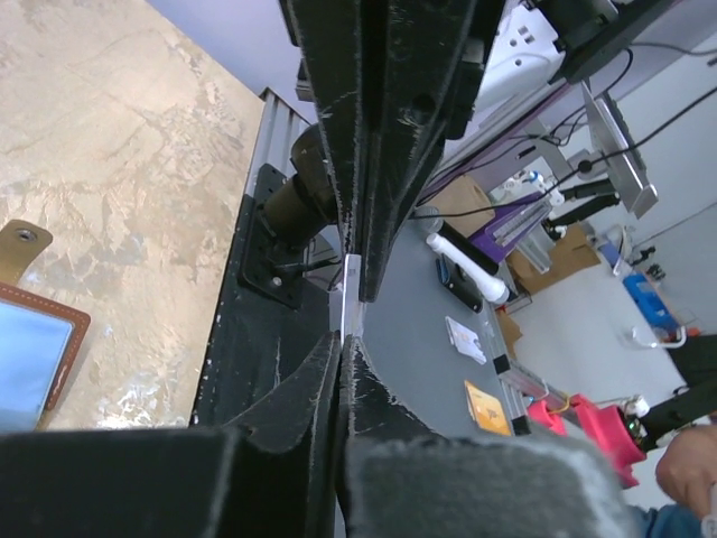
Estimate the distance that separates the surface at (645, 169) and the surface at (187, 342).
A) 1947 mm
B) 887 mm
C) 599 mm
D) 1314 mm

C

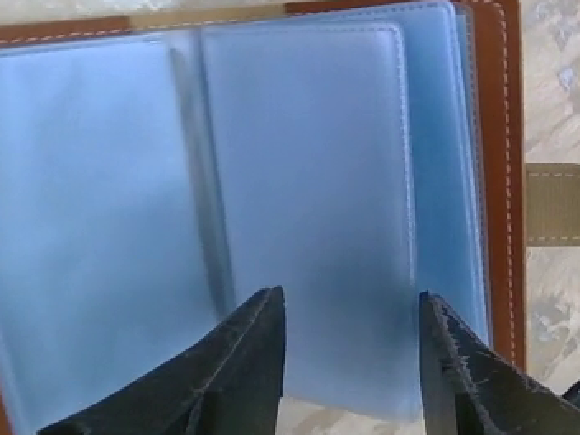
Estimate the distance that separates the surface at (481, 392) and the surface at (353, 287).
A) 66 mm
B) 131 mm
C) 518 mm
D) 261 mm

A

